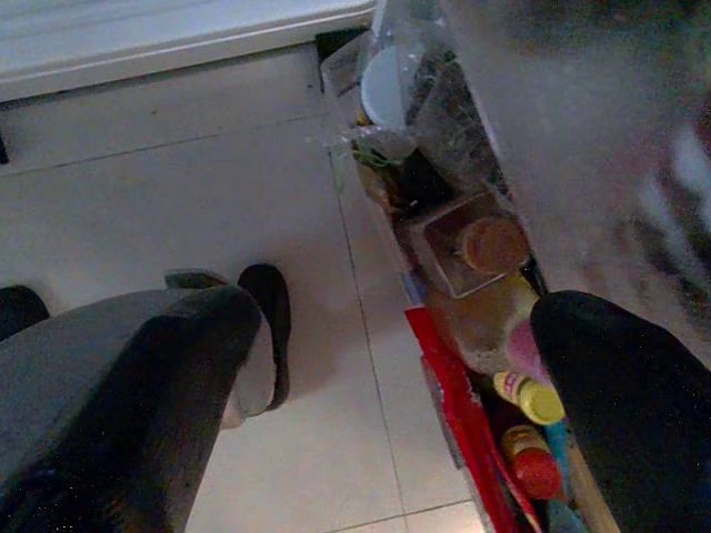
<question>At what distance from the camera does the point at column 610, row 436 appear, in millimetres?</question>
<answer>Approximately 75 millimetres</answer>
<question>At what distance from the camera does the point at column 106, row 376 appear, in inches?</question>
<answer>Approximately 2.5 inches</answer>
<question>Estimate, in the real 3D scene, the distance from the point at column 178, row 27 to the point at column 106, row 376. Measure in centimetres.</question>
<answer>Approximately 60.2 centimetres</answer>
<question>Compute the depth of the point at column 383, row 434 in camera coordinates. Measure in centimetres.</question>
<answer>Approximately 67.5 centimetres</answer>
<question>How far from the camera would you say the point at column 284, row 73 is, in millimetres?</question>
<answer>Approximately 603 millimetres</answer>
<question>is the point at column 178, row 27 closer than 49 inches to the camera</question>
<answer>Yes</answer>
